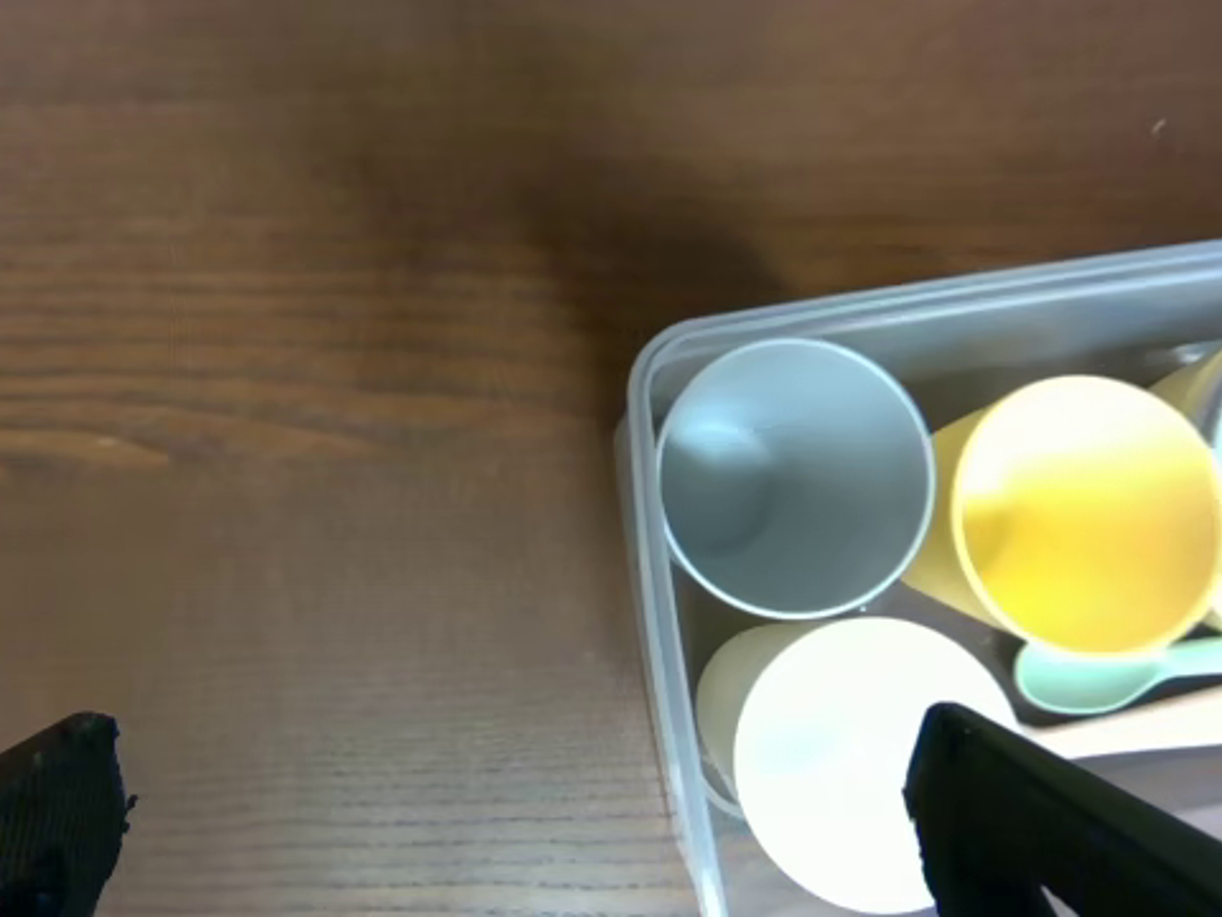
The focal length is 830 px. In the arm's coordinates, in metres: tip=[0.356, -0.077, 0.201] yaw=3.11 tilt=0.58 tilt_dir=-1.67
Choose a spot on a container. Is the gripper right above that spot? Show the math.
Container: at (1123, 317)
Where the gripper would land: (467, 623)
Gap right in the picture ≈ 0.200 m
Gap up in the picture ≈ 0.100 m
Picture right, in the arm's axes = (cos(yaw), sin(yaw)) = (cos(3.11), sin(3.11)) = (-1.000, 0.032)
Picture up, in the arm's axes = (-sin(yaw), cos(yaw)) = (-0.032, -1.000)
Move = gap right × picture right + gap up × picture up = 0.200 × (-1.000, 0.032) + 0.100 × (-0.032, -1.000) = (-0.203, -0.094) m
New position = tip + move = (0.356, -0.077) + (-0.203, -0.094) = (0.153, -0.171) m
Distance to move = √((-0.203)² + (-0.094)²) = 0.224 m
Lined up (within 0.02 m)? 0.224 ≥ 0.02, so no
